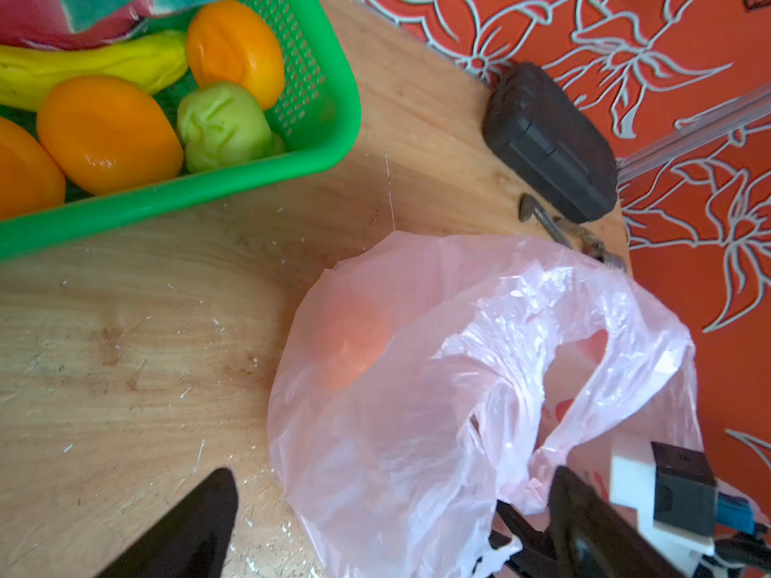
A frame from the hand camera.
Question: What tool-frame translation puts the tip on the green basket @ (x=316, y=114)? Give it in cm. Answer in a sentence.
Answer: From the current fingertip position, the green basket is reached by moving 5.8 cm to the left, 8.4 cm up and 25.7 cm forward.

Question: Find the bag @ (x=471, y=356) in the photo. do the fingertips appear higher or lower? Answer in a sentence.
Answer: The fingertips are lower in the photo.

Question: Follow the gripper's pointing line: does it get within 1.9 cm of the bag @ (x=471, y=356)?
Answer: no

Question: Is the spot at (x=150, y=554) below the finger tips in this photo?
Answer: Yes.

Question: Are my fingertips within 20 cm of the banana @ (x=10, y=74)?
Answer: no

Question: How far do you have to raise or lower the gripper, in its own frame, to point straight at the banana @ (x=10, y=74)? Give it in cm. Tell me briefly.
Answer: The gripper should go 10.5 cm up.

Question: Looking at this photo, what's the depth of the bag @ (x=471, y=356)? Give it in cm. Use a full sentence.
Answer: The distance from the camera to the bag @ (x=471, y=356) comes out to 17.1 cm.

